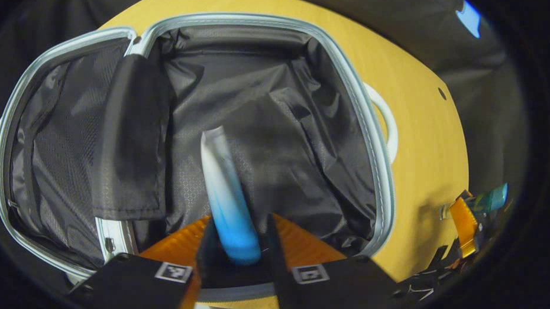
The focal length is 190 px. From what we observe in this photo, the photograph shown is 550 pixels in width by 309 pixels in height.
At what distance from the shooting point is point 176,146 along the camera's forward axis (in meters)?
0.173

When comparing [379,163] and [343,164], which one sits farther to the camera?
[343,164]

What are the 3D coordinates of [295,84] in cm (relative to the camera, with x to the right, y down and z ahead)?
(2.8, -10.0, 22.6)

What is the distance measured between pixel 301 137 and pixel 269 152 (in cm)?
4.5

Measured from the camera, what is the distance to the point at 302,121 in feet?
0.721

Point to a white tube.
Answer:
(224, 192)

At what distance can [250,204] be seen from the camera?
182 millimetres

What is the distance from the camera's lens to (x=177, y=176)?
168 millimetres

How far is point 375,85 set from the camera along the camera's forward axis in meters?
0.305

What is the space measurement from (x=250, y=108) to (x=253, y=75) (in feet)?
0.166

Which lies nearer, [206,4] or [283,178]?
[283,178]

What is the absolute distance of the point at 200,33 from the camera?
162 millimetres

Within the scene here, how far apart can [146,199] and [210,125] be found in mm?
107

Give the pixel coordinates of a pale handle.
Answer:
(387, 120)

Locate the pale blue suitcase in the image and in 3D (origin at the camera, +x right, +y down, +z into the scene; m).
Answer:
(375, 162), at (0.101, 0.010, 0.169)

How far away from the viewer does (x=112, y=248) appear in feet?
0.265

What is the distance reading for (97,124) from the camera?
11.3 centimetres

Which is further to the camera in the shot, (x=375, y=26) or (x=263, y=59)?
(x=375, y=26)

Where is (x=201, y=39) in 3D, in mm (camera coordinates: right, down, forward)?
(-79, -151, 169)

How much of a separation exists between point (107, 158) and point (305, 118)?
0.671ft
